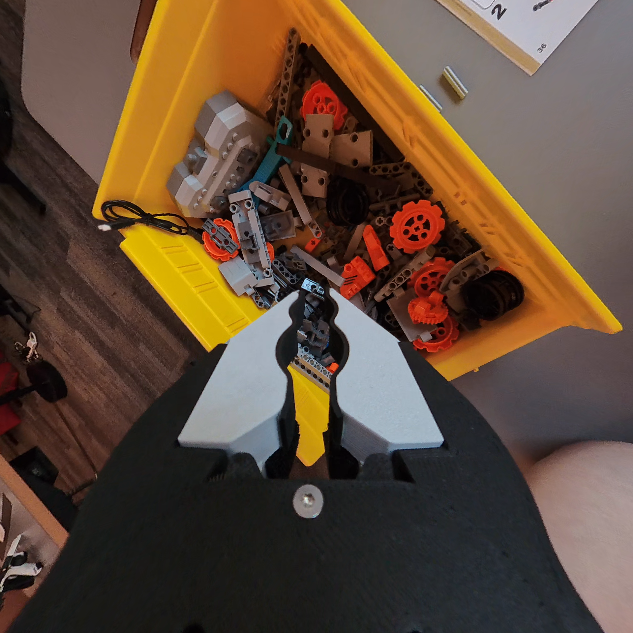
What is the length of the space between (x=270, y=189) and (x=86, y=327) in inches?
86.54

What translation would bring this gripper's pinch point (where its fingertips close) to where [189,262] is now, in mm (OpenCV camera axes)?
(-121, -37, 101)

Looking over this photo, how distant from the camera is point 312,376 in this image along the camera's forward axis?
264 millimetres

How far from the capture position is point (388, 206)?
0.204 metres

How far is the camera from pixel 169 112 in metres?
0.193

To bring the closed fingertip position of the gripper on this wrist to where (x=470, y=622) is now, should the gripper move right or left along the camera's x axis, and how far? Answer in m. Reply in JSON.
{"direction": "right", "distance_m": 0.022}

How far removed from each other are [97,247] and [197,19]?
1.792 meters

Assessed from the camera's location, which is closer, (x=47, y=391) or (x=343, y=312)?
(x=343, y=312)

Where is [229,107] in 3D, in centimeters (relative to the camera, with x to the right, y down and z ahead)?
(-6.3, -15.2, 19.3)

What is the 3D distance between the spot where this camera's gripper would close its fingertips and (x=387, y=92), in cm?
11.1

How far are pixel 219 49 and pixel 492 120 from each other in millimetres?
193

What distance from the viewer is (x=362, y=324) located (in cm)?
10.5

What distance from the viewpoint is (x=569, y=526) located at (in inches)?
7.00

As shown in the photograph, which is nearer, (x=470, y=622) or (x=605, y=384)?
(x=470, y=622)

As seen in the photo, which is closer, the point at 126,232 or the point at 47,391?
the point at 126,232

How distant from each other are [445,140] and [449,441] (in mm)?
125

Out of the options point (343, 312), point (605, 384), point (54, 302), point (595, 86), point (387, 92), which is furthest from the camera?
point (54, 302)

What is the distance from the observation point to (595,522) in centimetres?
17.3

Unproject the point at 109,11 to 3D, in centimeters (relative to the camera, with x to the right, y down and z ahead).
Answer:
(-20.7, -30.6, 26.6)

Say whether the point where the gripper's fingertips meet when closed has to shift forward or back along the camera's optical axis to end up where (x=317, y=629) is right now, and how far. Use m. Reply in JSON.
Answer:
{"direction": "back", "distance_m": 0.116}

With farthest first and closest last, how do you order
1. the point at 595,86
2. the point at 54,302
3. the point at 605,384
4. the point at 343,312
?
the point at 54,302 → the point at 605,384 → the point at 595,86 → the point at 343,312

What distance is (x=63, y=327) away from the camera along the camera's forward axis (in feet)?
6.313

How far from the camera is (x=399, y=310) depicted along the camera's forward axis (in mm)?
222

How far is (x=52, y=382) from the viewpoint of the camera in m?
2.134

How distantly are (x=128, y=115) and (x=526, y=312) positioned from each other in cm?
29.8

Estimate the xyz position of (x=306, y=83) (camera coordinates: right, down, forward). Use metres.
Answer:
(-0.008, -0.190, 0.217)

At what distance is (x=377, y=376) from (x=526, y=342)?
15.3 centimetres
